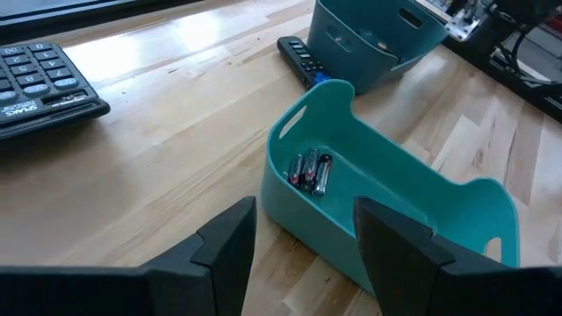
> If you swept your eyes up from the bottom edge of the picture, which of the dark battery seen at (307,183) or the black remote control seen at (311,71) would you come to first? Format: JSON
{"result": "the dark battery"}
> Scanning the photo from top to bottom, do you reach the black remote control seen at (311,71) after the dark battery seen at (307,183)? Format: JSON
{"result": "no"}
